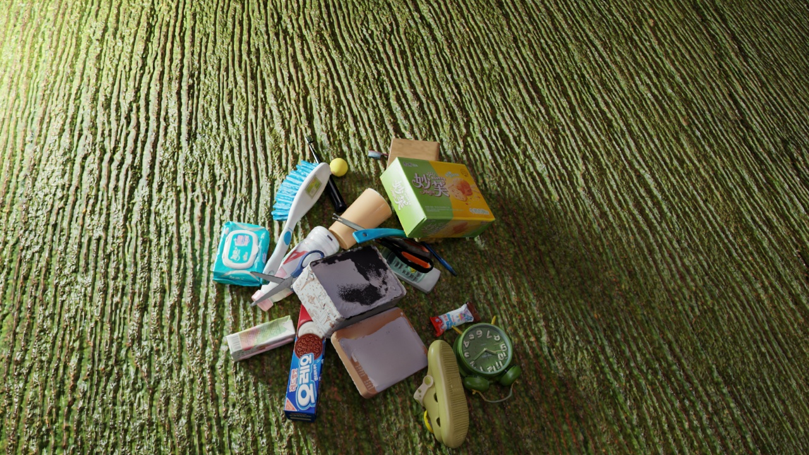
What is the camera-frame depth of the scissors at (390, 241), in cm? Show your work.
Edge pixels: (332, 215), (432, 262)
Physical size across the line of sight ≈ 22.0 cm
Size in the image = √((432 − 332)² + (262 − 215)²) = 110 px
Focal length ≈ 580 px
Distance = focal length × physical size / size in the image = 580 × 22.0 / 110 = 116.0 cm
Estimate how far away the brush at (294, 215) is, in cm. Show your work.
Edge pixels: (326, 162), (262, 272)
Physical size across the line of sight ≈ 25.8 cm
Size in the image = √((326 − 262)² + (272 − 162)²) = 127 px
Distance = focal length × physical size / size in the image = 580 × 25.8 / 127 = 117.8 cm
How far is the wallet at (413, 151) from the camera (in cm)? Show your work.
Edge pixels: (389, 152), (439, 156)
Physical size across the line of sight ≈ 11.4 cm
Size in the image = √((439 − 389)² + (156 − 152)²) = 50 px
Distance = focal length × physical size / size in the image = 580 × 11.4 / 50 = 132.2 cm
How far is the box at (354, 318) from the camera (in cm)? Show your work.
Edge pixels: (327, 256), (398, 382)
Physical size across the line of sight ≈ 26.8 cm
Size in the image = √((398 − 327)² + (382 − 256)²) = 145 px
Distance = focal length × physical size / size in the image = 580 × 26.8 / 145 = 107.2 cm
